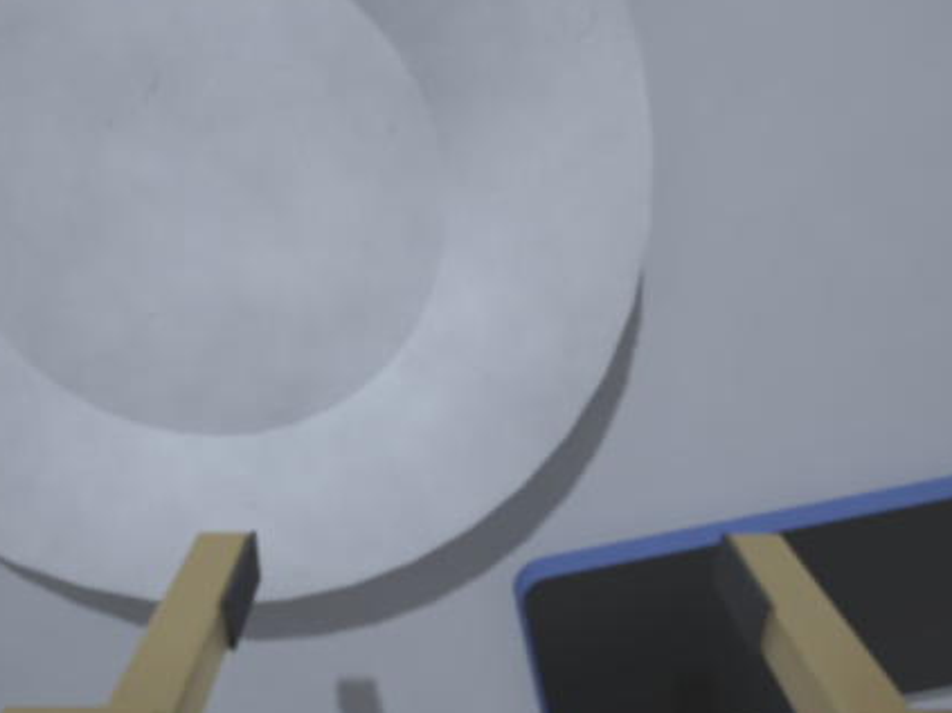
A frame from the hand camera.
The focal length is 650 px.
wrist frame vert delta from the gripper axis to the spot at (586, 615)	down: 59 mm
fingertip-to-plate at (183, 219) distance	103 mm
TCP advance needed to reach the phone at (874, 554)	48 mm
the spot at (764, 480) camera depth	188 mm
